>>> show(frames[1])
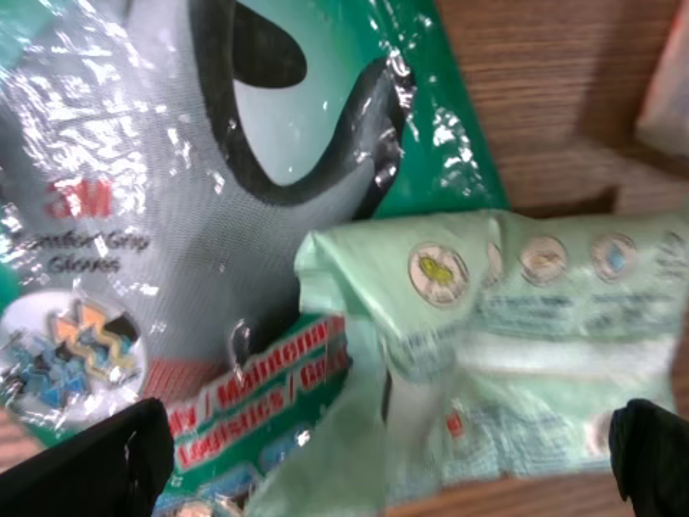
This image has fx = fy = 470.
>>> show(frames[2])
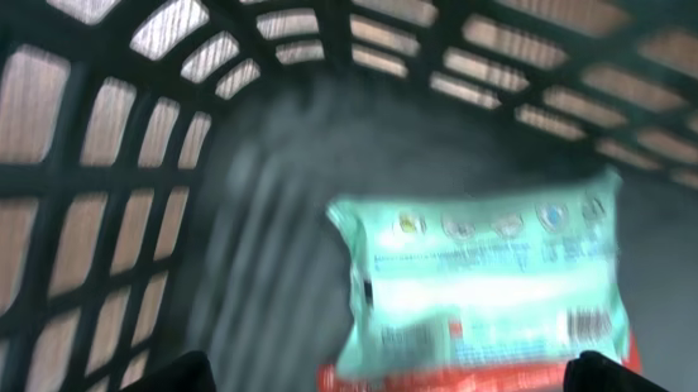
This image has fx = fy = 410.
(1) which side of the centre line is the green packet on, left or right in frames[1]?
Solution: right
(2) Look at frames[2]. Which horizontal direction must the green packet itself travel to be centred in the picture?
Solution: left
